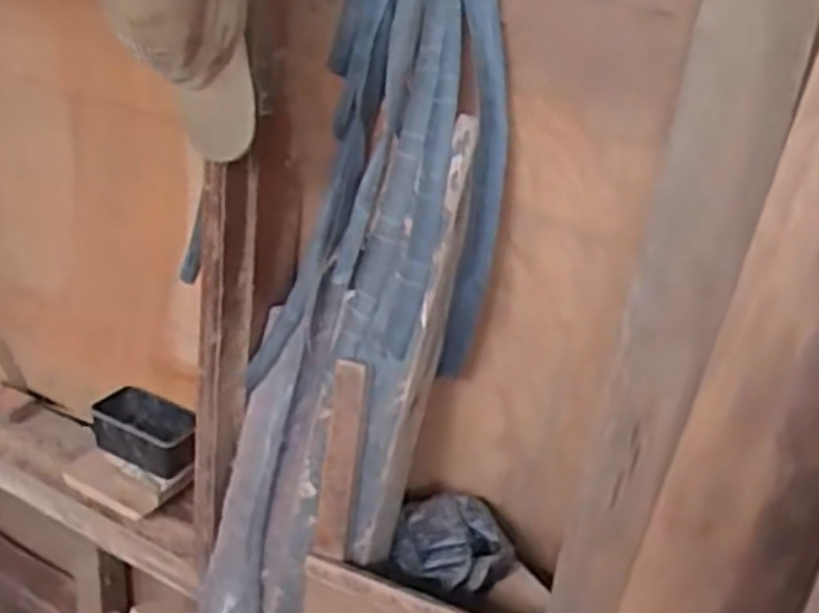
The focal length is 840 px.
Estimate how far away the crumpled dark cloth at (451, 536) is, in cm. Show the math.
Endpoints: (389, 553), (516, 553)
Real size ≈ 13.0 cm
Apparent size = 516 - 389 = 127 px
Depth = focal length · real size / apparent size = 840 · 13.0 / 127 = 86.0 cm
